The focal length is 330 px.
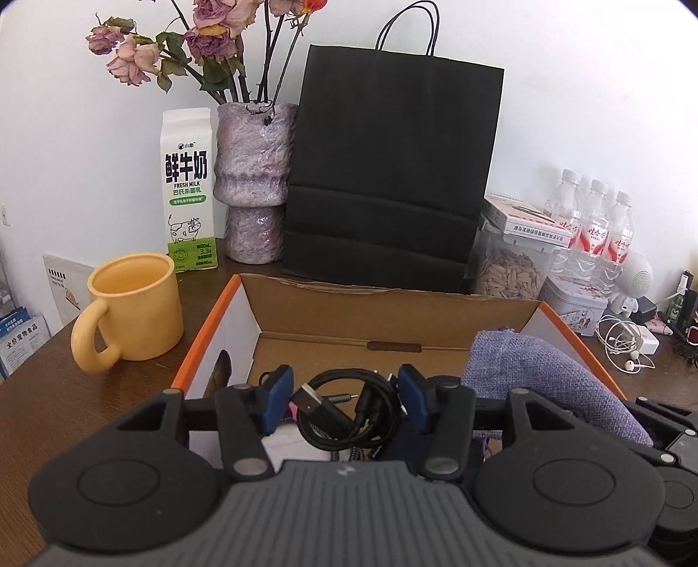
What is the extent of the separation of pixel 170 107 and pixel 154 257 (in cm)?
39.6

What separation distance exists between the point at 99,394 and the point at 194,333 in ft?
0.413

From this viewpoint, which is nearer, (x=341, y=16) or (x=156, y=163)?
(x=341, y=16)

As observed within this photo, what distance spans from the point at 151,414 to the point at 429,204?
38.2cm

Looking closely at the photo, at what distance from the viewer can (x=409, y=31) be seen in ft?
1.209

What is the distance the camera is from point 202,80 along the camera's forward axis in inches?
13.66

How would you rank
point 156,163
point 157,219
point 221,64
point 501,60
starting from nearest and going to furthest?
point 221,64, point 501,60, point 156,163, point 157,219

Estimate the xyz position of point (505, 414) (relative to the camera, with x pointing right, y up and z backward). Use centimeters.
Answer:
(4.9, -3.8, -8.7)

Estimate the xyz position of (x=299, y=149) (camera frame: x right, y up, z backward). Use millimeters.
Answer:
(-63, 186, -395)

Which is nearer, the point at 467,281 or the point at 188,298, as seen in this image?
the point at 188,298

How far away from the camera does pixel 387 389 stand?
0.455ft

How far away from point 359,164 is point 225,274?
9.48 inches

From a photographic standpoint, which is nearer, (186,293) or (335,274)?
(186,293)

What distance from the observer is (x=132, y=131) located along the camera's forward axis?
0.524m

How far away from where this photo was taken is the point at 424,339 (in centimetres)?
33.7

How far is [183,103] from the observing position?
1.588 feet

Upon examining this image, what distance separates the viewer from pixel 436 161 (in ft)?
1.207

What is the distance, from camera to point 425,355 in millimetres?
333

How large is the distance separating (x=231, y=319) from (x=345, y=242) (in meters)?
0.220

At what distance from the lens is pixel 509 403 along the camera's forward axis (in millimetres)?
87

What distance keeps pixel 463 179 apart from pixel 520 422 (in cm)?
35.4

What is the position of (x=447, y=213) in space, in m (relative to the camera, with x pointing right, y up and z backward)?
(0.127, 0.099, -0.391)

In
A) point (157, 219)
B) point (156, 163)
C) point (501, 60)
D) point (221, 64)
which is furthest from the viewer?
point (157, 219)
